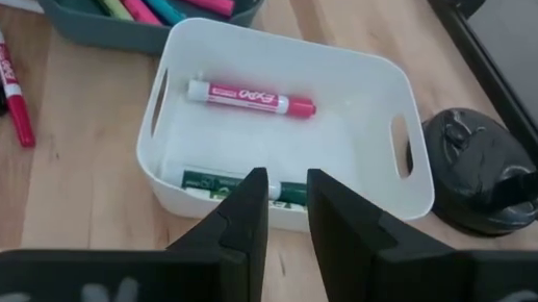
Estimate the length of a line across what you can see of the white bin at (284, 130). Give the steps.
True span ≈ 14.7 cm
Edge pixels: (273, 226), (313, 42)
Apparent span = √((313 − 273)² + (226 − 42)²) = 188 px
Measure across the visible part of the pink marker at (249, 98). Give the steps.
True span ≈ 12.0 cm
Edge pixels: (188, 88), (315, 109)
Apparent span = √((315 − 188)² + (109 − 88)²) = 129 px
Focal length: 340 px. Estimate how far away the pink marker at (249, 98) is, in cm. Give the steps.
Depth = focal length × true span ÷ apparent span = 340 × 12.0 ÷ 129 = 31.6 cm
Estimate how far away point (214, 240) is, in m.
0.062
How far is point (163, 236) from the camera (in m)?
0.250
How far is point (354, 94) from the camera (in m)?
0.325
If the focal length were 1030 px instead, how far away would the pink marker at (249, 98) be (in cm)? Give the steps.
Depth = focal length × true span ÷ apparent span = 1030 × 12.0 ÷ 129 = 95.8 cm
